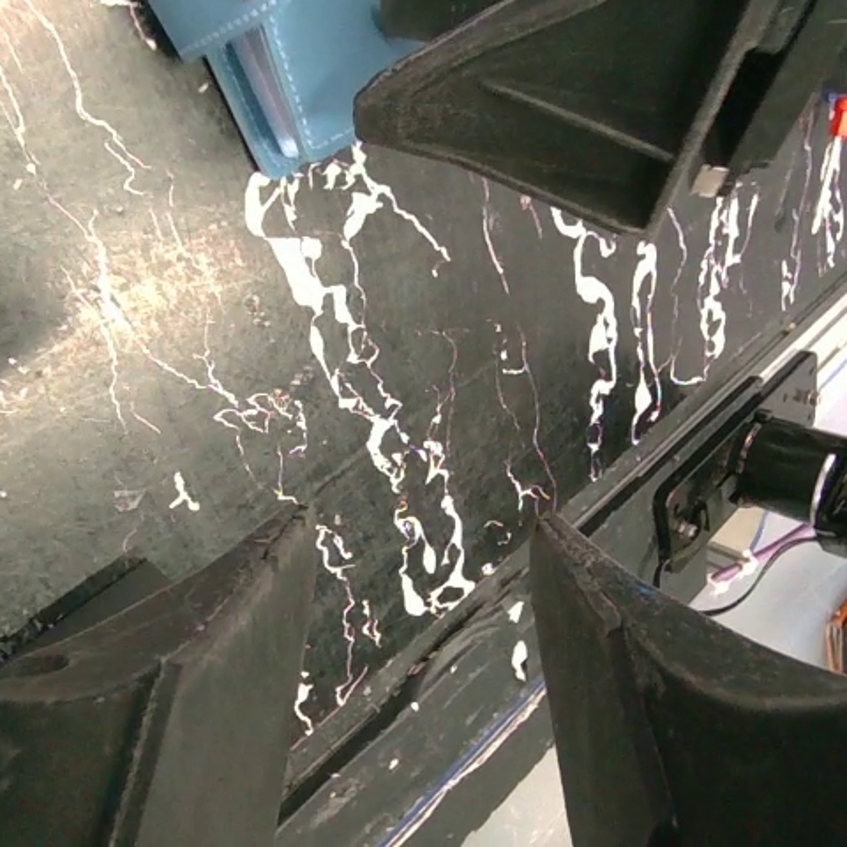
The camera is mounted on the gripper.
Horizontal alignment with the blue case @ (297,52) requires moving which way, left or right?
left

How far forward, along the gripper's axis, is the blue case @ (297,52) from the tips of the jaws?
About 5.2 in.

